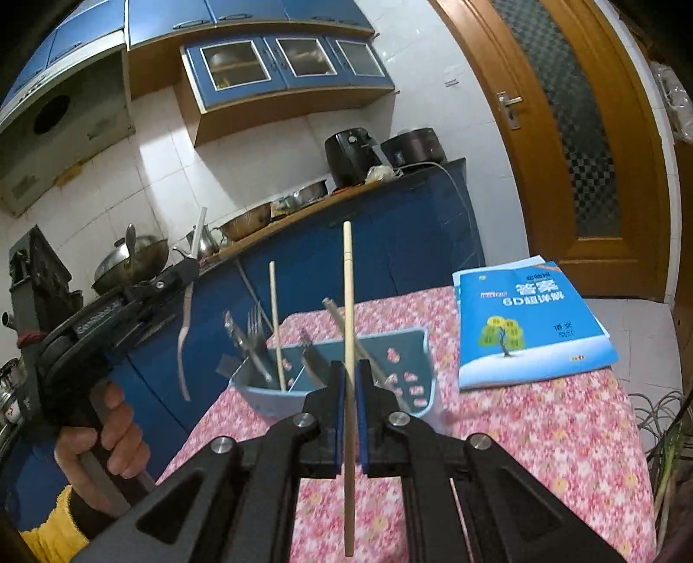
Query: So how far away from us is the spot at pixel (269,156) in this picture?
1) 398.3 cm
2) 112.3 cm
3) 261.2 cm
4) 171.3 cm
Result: 2) 112.3 cm
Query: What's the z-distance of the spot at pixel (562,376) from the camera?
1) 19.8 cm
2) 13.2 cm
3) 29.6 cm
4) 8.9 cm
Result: 1) 19.8 cm
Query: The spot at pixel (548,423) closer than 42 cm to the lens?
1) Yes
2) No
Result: 1) Yes
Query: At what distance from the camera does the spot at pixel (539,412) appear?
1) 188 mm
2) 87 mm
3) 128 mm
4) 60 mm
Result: 1) 188 mm
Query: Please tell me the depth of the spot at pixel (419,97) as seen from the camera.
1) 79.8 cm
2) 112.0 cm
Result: 2) 112.0 cm
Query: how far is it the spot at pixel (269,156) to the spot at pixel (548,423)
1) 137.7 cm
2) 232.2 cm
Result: 1) 137.7 cm
